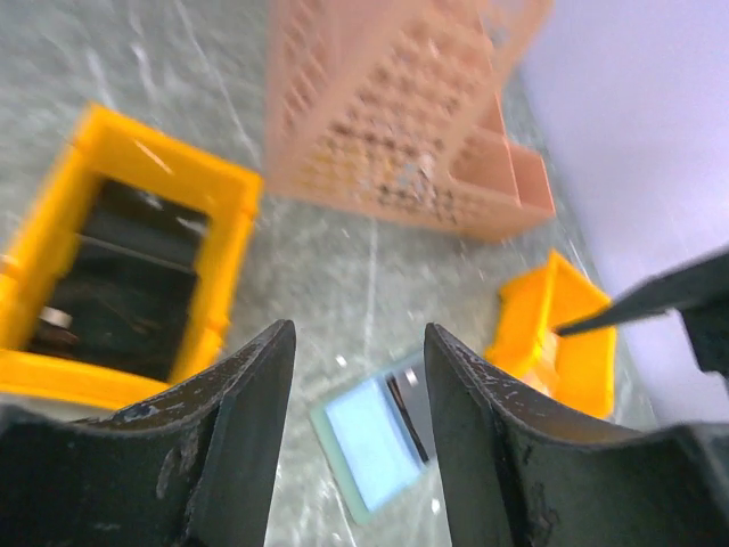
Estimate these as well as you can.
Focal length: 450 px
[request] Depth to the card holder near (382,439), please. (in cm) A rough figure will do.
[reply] 39
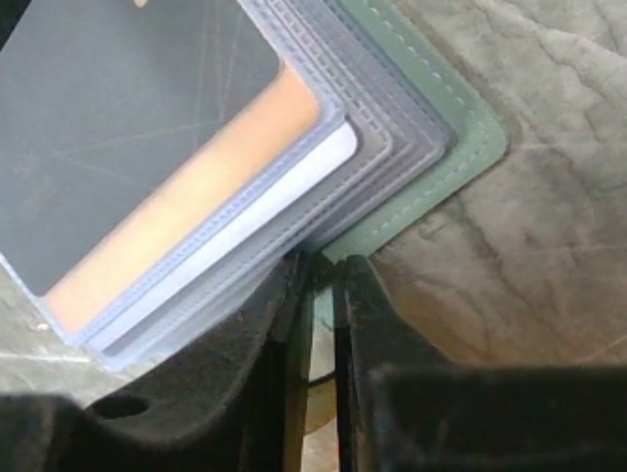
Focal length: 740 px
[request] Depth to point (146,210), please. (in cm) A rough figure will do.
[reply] 14
